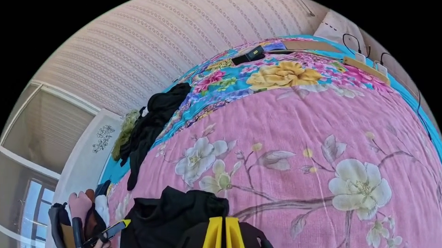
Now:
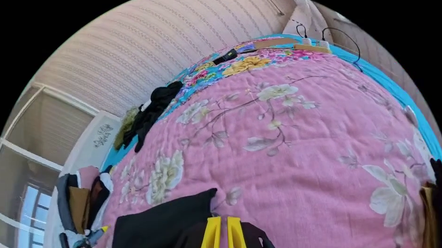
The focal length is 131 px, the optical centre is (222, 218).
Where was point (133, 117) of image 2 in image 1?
[132, 124]
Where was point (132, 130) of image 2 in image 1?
[128, 144]
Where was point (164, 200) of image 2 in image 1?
out of view
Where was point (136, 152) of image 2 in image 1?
[130, 189]
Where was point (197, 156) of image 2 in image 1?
out of view
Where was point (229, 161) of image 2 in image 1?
out of view
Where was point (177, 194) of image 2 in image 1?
out of view
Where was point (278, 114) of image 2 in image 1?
out of view
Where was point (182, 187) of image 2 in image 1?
out of view
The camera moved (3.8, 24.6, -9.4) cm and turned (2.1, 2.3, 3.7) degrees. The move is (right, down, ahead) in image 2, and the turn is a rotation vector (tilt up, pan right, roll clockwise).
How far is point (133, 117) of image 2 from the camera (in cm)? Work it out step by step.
In image 1: (132, 124)
Lens distortion: too large to triangulate
Estimated depth: about 78.8 cm
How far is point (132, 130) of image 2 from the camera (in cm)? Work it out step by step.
In image 1: (128, 144)
Lens distortion: too large to triangulate
Estimated depth: about 66.1 cm
